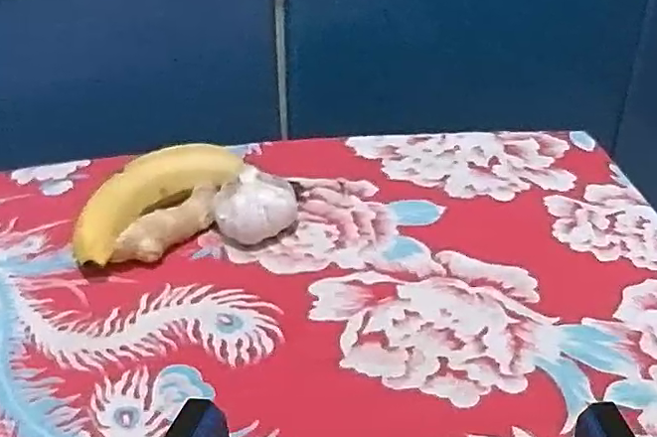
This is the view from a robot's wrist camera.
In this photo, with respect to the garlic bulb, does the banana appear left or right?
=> left
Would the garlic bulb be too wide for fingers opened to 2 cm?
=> yes
